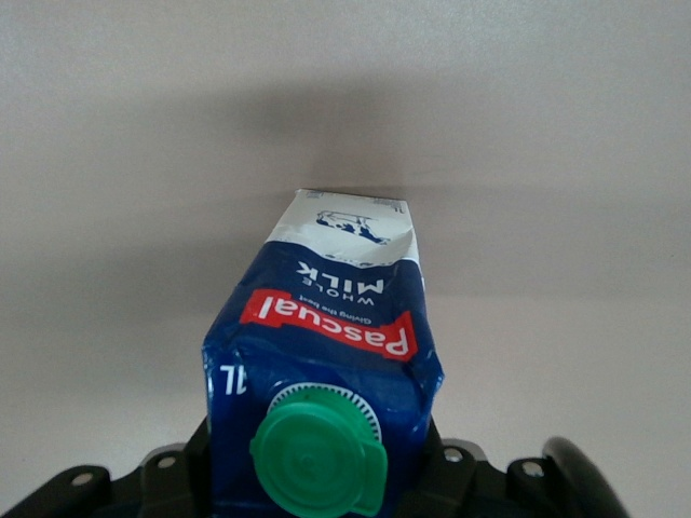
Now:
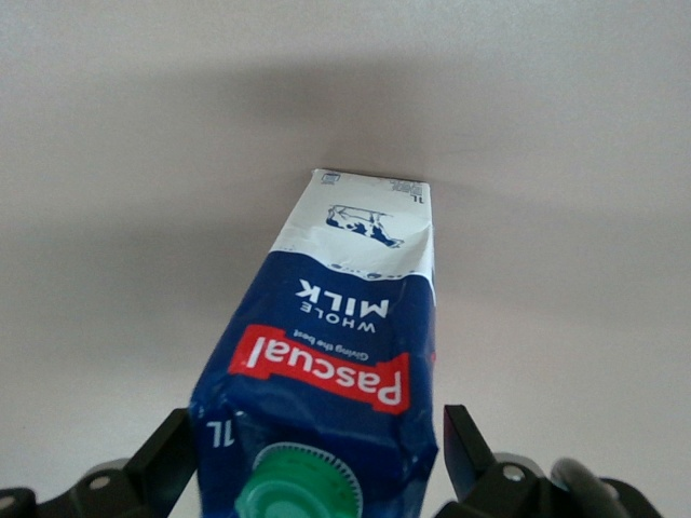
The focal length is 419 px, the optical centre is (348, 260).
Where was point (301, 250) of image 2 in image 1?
moved
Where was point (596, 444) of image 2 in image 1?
[591, 448]
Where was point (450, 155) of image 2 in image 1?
[426, 173]
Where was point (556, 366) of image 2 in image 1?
[544, 372]
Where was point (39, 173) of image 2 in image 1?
[35, 206]
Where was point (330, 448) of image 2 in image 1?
moved
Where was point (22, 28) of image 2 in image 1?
[18, 72]
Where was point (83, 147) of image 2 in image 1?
[77, 180]
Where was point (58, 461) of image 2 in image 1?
hidden
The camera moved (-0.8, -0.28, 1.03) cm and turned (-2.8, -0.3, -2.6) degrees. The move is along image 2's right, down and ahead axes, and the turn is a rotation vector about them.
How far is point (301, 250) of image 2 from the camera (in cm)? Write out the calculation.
In image 1: it moved, so can't triangulate
Depth by eye ≈ 17.9 cm
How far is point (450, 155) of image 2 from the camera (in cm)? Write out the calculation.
In image 1: (426, 173)
Lens distortion: small
With the camera's turn undone = (426, 173) rotated by (2.8, 0.3, 2.6) degrees = (434, 155)
Disparity in x = 434 - 450 = -16 px
Pixels from centre = 434 - 348 = 86 px
Depth = (focal length * move right - pixels from centre * move ahead) / disparity = (419 * (-0.8) - 86 * 1.03) / (-16) = (-335.2 - 88.58) / (-16) = -423.78 / (-16) = 26.5 cm
